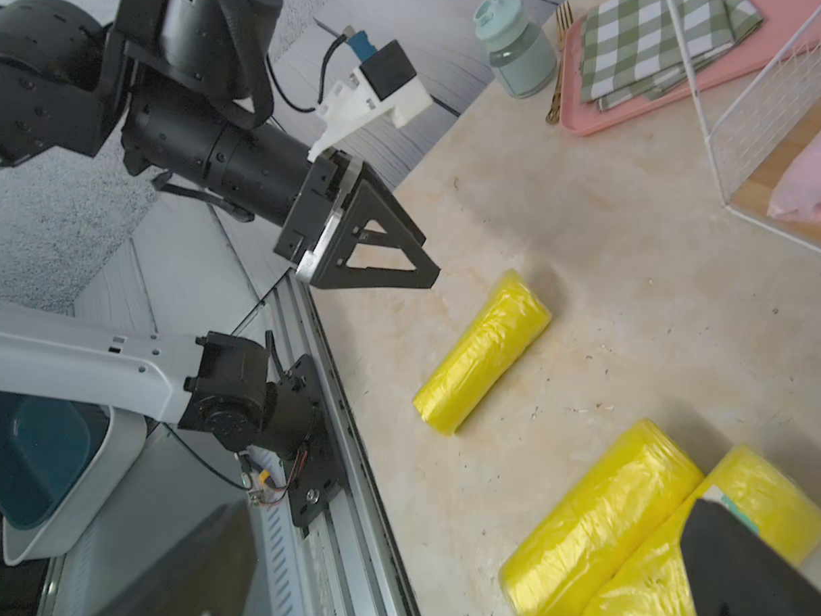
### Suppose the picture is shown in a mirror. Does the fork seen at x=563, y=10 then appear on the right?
no

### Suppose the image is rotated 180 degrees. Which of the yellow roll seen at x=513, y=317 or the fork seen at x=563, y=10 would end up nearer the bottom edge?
the fork

